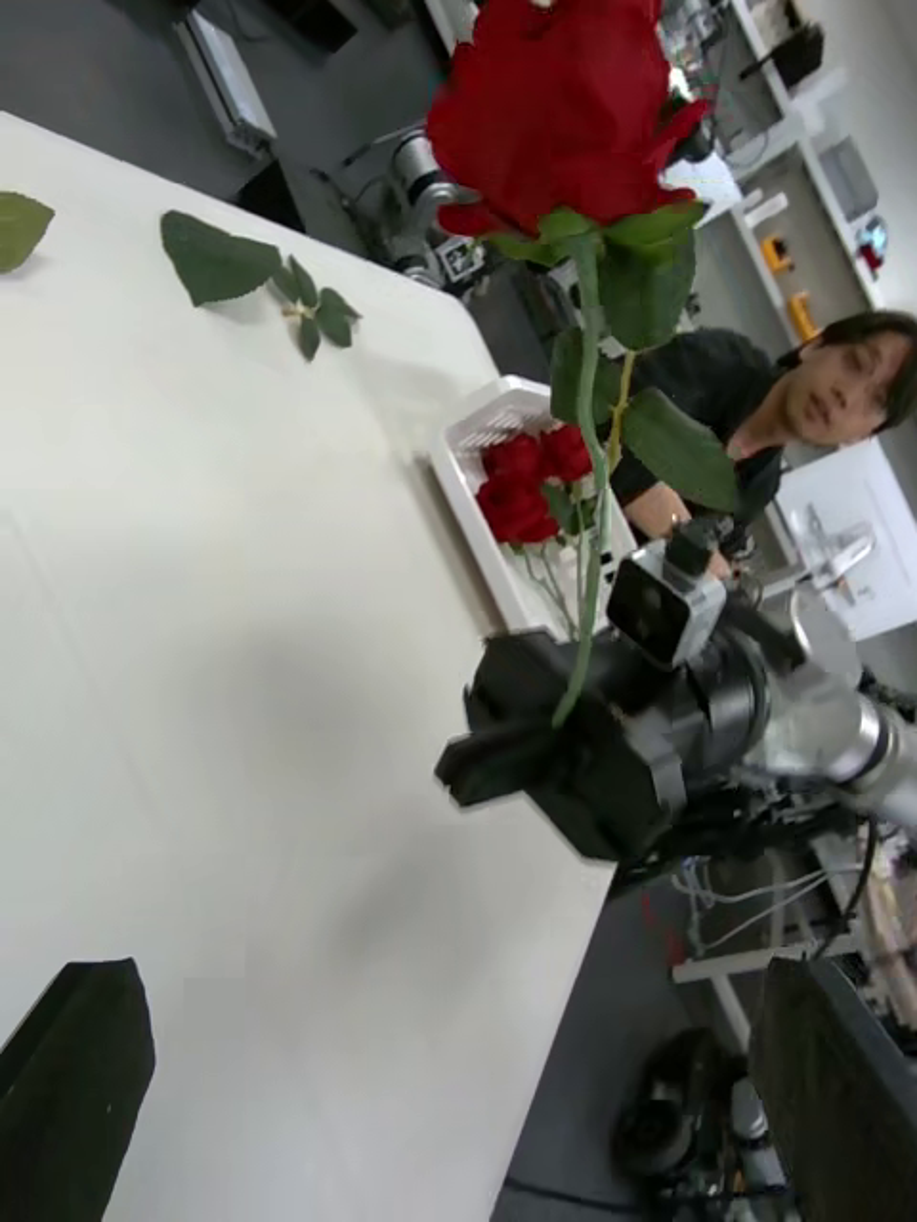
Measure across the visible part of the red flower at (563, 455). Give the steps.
Physical span ≈ 6.2 cm
Endpoints: (555, 429), (572, 480)
Span in the image = √((572 − 555)² + (480 − 429)²) = 54 px
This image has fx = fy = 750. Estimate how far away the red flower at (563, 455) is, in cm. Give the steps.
Distance from the camera = focal length × physical span / span in the image = 750 × 6.2 / 54 = 86.1 cm
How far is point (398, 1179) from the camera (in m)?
0.388
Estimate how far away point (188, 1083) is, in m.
0.315
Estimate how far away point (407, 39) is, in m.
5.103
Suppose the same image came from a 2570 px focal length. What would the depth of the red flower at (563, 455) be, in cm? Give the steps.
Distance from the camera = focal length × physical span / span in the image = 2570 × 6.2 / 54 = 295.1 cm
